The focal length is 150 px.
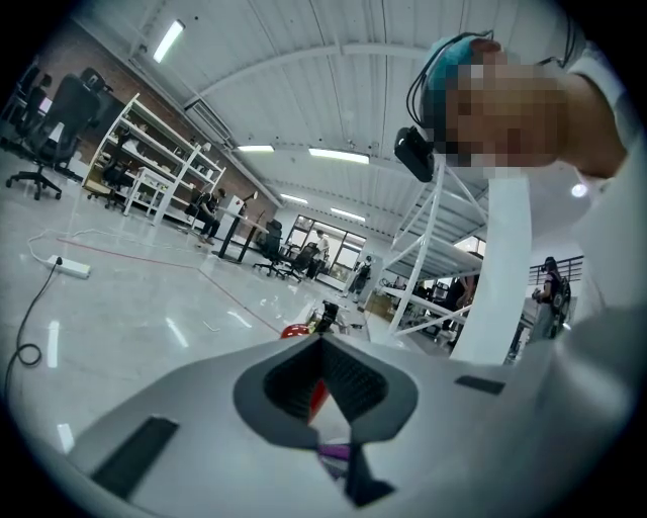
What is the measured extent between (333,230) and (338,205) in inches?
32.77

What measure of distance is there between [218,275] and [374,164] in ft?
9.802

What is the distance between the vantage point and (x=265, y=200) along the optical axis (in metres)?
5.669

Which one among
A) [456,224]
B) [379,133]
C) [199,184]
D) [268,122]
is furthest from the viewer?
[199,184]

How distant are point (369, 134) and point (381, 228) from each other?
3.089 meters

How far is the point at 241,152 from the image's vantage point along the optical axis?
12.658 feet

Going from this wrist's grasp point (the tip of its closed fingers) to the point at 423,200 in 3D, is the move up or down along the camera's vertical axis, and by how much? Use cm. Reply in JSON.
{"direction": "up", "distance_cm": 78.5}

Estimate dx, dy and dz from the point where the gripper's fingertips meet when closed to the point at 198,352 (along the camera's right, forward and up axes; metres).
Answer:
(-0.489, 0.334, -0.318)

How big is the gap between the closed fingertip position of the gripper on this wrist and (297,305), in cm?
175.6

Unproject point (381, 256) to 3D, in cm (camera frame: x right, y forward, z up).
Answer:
(199.0, 482.2, 5.5)

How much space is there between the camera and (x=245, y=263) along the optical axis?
2753 millimetres

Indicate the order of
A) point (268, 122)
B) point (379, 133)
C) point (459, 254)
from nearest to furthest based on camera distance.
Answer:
point (459, 254) → point (379, 133) → point (268, 122)

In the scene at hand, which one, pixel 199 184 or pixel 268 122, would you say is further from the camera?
pixel 199 184

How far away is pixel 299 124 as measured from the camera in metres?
2.369

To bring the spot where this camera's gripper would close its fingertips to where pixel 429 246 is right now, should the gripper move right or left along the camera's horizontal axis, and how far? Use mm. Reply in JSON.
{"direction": "right", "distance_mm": 786}

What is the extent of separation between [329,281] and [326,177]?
3186 mm

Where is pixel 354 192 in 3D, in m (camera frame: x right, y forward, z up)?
(0.935, 4.061, 1.854)

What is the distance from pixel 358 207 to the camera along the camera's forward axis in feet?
14.655

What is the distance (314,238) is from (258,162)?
123.10 inches

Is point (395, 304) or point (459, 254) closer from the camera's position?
point (459, 254)

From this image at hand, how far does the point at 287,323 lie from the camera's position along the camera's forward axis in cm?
113.7

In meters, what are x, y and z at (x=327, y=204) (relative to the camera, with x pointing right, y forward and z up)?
(0.189, 4.859, 1.760)

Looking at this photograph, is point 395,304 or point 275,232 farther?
point 275,232

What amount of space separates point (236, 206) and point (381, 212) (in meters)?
4.567

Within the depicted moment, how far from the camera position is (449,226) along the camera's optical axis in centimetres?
123.8

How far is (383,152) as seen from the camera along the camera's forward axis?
7.527ft

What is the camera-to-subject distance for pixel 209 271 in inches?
53.91
